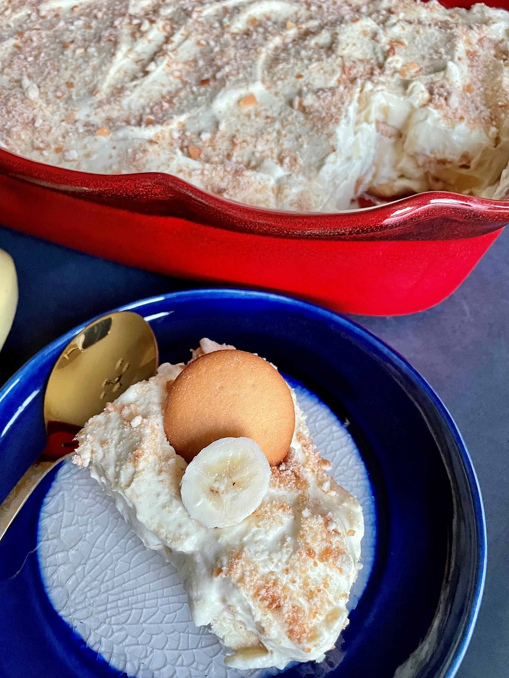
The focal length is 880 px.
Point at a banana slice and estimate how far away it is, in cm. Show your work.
Location: (225, 482)
Edge pixels: (193, 517), (258, 446)
Apparent span = √((258 − 193)² + (517 − 446)²) = 96 px
Physical span ≈ 2.8 cm
Depth = focal length × physical span / apparent span = 880 × 2.8 / 96 = 25.7 cm
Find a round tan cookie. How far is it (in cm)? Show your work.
Location: (229, 405)
Edge pixels: (167, 403), (293, 407)
Apparent span = √((293 − 167)² + (407 − 403)²) = 126 px
Physical span ≈ 3.9 cm
Depth = focal length × physical span / apparent span = 880 × 3.9 / 126 = 27.2 cm
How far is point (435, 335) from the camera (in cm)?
35.1
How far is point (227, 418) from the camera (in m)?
0.270
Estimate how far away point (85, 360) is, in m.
0.306
